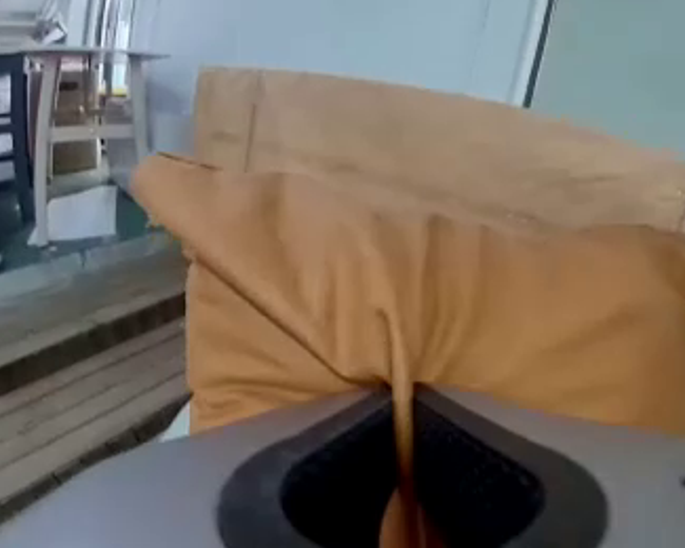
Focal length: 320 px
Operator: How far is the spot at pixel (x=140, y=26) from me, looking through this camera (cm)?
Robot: 153.8
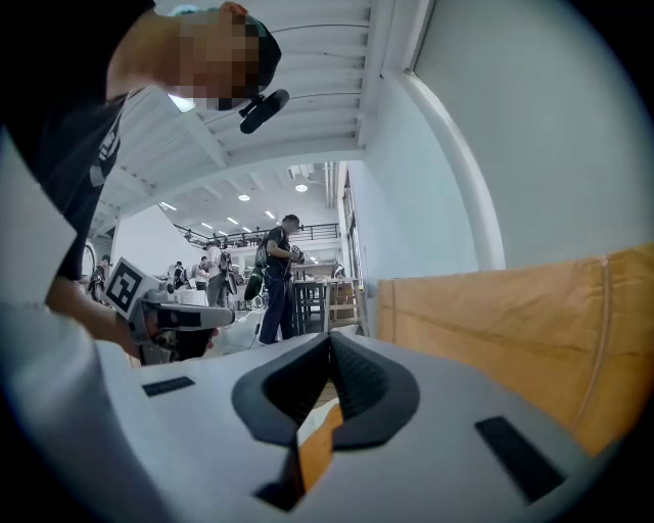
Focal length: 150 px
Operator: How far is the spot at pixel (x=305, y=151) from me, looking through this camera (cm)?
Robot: 178.7
